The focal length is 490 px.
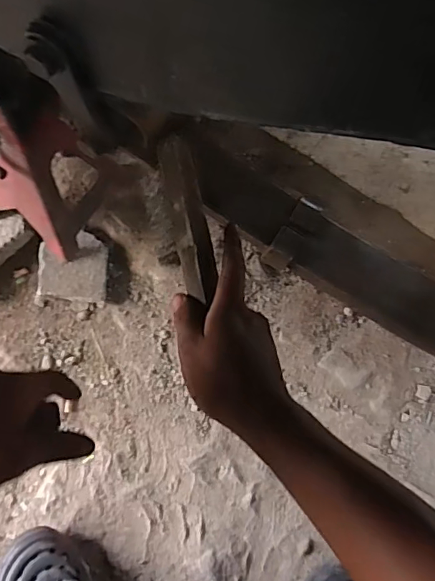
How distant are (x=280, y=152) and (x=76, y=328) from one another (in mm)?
429

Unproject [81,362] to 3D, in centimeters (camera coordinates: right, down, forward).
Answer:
(-20.0, 10.6, 72.8)

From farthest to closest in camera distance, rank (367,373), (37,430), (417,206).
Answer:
(417,206) > (367,373) > (37,430)

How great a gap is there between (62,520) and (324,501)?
1.563 feet

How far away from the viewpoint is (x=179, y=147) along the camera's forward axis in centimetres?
43.2

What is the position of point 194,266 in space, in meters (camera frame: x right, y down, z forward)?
(-0.019, -0.020, 0.409)

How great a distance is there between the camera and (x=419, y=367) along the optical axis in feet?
2.277

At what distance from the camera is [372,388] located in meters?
0.684

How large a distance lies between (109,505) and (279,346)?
31.8cm

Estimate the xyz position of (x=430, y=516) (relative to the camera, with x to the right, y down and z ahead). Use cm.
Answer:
(12.6, 13.4, 28.4)

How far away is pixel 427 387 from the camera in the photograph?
68.3 cm

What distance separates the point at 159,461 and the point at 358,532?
1.421ft

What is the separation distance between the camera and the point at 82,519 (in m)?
0.657

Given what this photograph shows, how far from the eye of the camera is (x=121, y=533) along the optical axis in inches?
25.74

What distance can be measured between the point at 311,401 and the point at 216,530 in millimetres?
214

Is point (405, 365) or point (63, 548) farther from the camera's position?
point (405, 365)

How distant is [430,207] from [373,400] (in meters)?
0.326

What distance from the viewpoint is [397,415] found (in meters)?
0.679

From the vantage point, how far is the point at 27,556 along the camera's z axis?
597 millimetres

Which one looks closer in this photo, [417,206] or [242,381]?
[242,381]

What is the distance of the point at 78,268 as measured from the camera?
73.6 centimetres

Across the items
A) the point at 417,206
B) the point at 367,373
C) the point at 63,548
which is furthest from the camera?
the point at 417,206

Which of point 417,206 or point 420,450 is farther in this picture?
point 417,206
